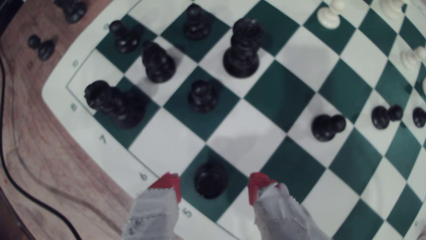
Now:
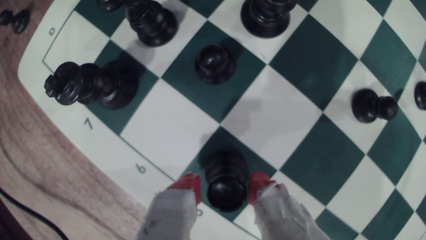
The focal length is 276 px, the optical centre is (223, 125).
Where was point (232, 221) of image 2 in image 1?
[216, 222]
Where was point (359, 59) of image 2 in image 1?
[316, 92]
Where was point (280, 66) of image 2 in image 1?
[252, 99]
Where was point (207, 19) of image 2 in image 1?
[198, 64]
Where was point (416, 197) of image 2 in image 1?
[385, 206]
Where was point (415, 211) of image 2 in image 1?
[385, 220]
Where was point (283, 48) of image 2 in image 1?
[254, 86]
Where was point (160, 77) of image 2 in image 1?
[162, 106]
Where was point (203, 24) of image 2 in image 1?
[195, 68]
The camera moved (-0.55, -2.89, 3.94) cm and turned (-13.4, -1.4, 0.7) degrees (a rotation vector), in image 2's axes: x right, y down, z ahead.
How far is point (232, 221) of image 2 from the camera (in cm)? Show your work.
Match in image 1: (216, 222)
Lens distortion: too large to triangulate
Estimated depth ≈ 13.8 cm
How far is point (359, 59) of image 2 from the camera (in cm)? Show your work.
Match in image 1: (316, 92)
Lens distortion: too large to triangulate
Estimated depth ≈ 13.1 cm
